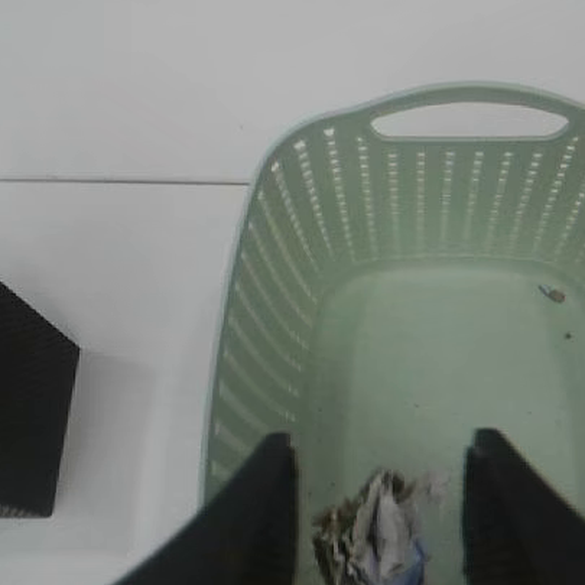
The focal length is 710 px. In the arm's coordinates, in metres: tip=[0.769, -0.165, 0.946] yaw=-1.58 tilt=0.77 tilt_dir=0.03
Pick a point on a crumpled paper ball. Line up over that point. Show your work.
Crumpled paper ball: pixel (374, 562)
Spot straight below the gripper: (387, 508)
Error right in the image ≈ -0.005 m
Error up in the image ≈ -0.019 m
Image right, in the arm's axes = (cos(yaw), sin(yaw)) = (cos(-1.58), sin(-1.58)) = (-0.009, -1.000)
Image up, in the arm's axes = (-sin(yaw), cos(yaw)) = (1.000, -0.009)
Move = error right * image right + error up * image up = -0.005 * (-0.009, -1.000) + (-0.019) * (1.000, -0.009) = (-0.019, 0.005) m
Goal = tip + move = (0.769, -0.165) + (-0.019, 0.005) = (0.750, -0.160) m
Distance to move = sqrt((-0.019)^2 + 0.005^2) = 0.01965 m
Lined up before the move (within 0.02 m)? 0.01965 < 0.02, so yes
